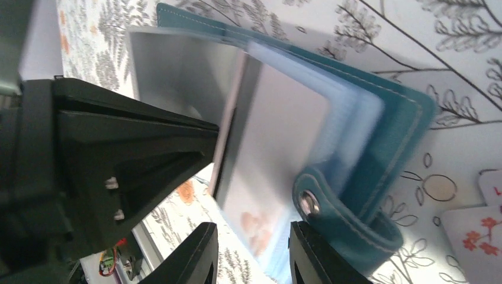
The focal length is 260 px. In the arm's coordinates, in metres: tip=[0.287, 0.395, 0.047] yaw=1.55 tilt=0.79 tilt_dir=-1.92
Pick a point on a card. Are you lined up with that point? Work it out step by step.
Card: at (488, 176)
Spot straight below the gripper: (283, 219)
Error right in the image ≈ 0.059 m
Error up in the image ≈ 0.028 m
Image right, in the arm's axes = (cos(yaw), sin(yaw)) = (cos(1.55), sin(1.55)) = (0.021, 1.000)
Image up, in the arm's axes = (-sin(yaw), cos(yaw)) = (-1.000, 0.021)
Move = error right × image right + error up × image up = 0.059 × (0.021, 1.000) + 0.028 × (-1.000, 0.021) = (-0.027, 0.060) m
Goal = tip + move = (0.287, 0.395) + (-0.027, 0.060) = (0.260, 0.455) m
Length of the move = √((-0.027)² + 0.060²) = 0.066 m
Lined up (within 0.02 m)? 0.066 ≥ 0.02, so no
